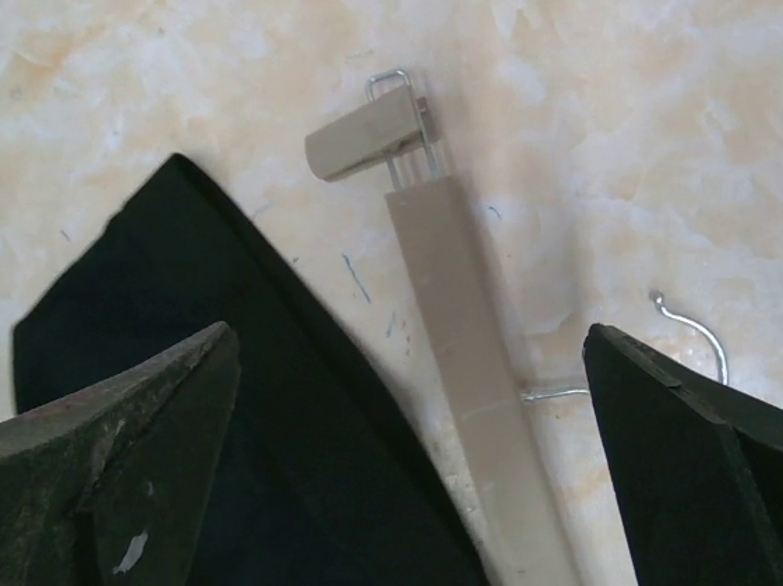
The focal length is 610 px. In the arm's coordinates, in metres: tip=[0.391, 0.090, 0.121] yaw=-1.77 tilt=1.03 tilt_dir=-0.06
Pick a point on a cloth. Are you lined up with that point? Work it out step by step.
Cloth: at (331, 512)
Going straight down, the gripper lands at: (476, 341)
Error right in the image ~ -0.061 m
Error up in the image ~ -0.071 m
Image right, in the arm's axes = (cos(yaw), sin(yaw)) = (cos(-1.77), sin(-1.77)) = (-0.198, -0.980)
Image up, in the arm's axes = (-sin(yaw), cos(yaw)) = (0.980, -0.198)
Move = error right * image right + error up * image up = -0.061 * (-0.198, -0.980) + (-0.071) * (0.980, -0.198) = (-0.058, 0.074) m
Goal = tip + move = (0.391, 0.090) + (-0.058, 0.074) = (0.333, 0.164) m
Length of the move = sqrt((-0.058)**2 + 0.074**2) = 0.094 m
Lined up (within 0.02 m)? 0.094 >= 0.02, so no
